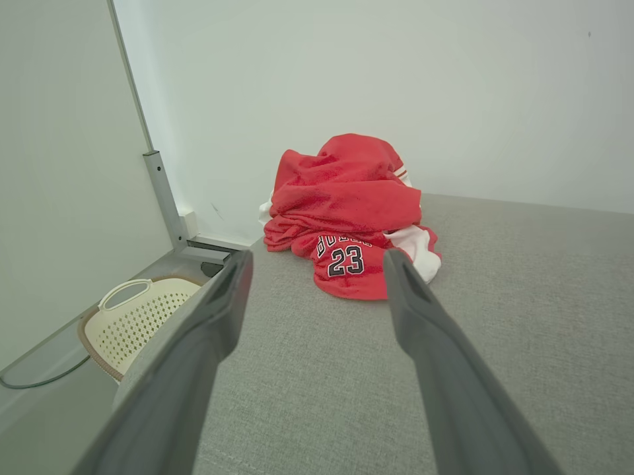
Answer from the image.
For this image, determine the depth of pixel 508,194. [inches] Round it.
26 inches
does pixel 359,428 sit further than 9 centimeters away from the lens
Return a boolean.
true
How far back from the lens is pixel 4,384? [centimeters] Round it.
57 centimeters
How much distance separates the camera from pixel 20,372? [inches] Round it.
24 inches
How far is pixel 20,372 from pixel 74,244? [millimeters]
282 millimeters
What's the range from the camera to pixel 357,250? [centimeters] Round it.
32 centimeters
